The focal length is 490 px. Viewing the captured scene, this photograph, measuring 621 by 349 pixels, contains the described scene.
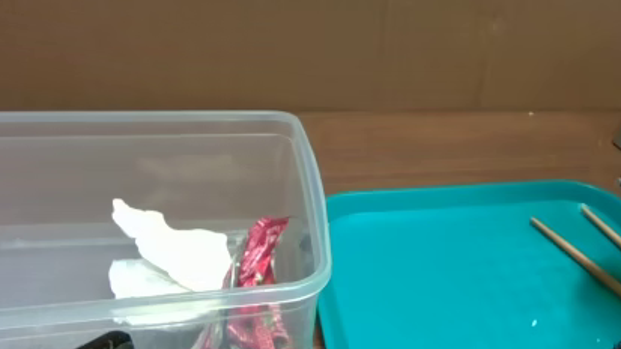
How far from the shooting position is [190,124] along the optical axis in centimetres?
33.9

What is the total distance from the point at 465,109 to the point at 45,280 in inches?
19.79

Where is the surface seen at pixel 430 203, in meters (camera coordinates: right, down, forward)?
(0.109, 0.026, 0.430)

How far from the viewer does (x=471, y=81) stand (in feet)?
2.015

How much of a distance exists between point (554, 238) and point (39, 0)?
1.787 feet

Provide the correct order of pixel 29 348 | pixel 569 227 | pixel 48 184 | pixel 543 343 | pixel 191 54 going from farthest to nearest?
1. pixel 191 54
2. pixel 569 227
3. pixel 48 184
4. pixel 543 343
5. pixel 29 348

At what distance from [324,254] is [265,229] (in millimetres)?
114

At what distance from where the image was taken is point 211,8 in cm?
54.4

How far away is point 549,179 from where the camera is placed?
1.458 ft

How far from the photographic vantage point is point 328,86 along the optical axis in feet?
1.971

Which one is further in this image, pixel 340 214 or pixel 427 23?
pixel 427 23

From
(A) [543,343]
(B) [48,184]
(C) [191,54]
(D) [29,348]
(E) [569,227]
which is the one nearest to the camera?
(D) [29,348]

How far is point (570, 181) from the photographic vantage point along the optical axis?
17.42 inches

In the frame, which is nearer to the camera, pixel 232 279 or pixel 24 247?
pixel 232 279

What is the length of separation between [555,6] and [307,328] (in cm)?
54.1

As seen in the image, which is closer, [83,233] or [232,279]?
[232,279]

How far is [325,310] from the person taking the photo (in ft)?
1.041

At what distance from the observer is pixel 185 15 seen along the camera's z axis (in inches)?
21.51

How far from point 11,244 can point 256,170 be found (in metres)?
0.178

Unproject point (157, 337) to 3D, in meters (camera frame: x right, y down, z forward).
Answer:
(-0.060, 0.065, 0.201)

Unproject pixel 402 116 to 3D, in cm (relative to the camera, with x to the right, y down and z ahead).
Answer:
(11.8, -7.4, 61.6)

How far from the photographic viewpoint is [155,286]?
303mm

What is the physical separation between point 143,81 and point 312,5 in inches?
8.21
